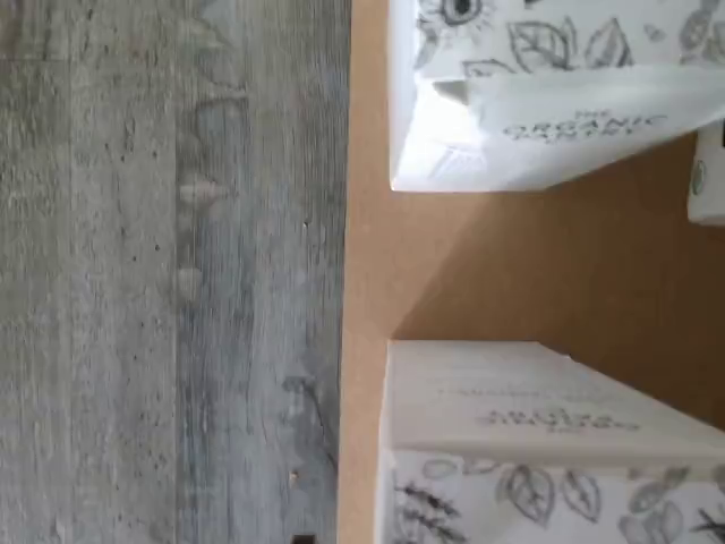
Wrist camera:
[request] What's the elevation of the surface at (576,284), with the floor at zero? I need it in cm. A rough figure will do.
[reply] ~8 cm.
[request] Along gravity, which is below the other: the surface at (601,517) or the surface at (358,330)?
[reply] The surface at (358,330).
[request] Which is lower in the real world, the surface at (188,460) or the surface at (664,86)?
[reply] The surface at (188,460).
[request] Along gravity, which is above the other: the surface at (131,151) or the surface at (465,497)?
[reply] The surface at (465,497).
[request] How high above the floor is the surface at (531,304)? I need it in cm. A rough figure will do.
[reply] ~8 cm.
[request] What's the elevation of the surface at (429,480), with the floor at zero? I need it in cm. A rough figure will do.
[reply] ~26 cm.
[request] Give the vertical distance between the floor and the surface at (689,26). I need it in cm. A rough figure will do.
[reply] ~26 cm.
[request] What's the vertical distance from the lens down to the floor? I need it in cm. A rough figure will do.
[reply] ~37 cm.
